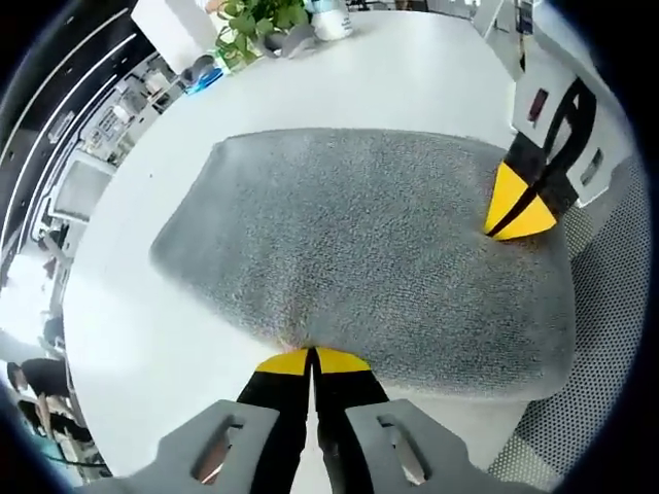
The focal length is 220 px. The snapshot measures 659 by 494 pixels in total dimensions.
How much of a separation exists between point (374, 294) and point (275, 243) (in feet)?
0.25

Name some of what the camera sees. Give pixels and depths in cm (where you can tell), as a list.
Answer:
- potted plant [252,21]
- grey towel [360,247]: 13.3 cm
- round white table [412,72]

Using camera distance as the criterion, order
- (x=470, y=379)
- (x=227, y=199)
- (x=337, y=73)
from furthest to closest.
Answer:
(x=337, y=73) > (x=227, y=199) > (x=470, y=379)

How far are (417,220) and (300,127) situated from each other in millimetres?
165

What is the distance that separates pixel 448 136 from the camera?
0.495 feet

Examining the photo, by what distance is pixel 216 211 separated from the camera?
0.618ft

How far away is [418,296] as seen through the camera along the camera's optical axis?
4.42 inches

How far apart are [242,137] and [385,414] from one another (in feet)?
0.96

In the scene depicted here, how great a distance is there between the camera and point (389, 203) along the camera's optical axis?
0.456 ft

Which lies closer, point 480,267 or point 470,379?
point 470,379

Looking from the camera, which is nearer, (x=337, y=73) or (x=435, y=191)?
(x=435, y=191)

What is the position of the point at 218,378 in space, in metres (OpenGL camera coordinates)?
(-0.076, -0.095, -0.129)

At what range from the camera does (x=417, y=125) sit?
6.63 inches

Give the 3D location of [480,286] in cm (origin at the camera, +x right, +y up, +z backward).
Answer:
(9.5, -2.1, -10.3)

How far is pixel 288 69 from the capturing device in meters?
0.32

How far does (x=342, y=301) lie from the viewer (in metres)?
0.12

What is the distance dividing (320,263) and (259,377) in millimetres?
79

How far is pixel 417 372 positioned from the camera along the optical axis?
9.6 centimetres
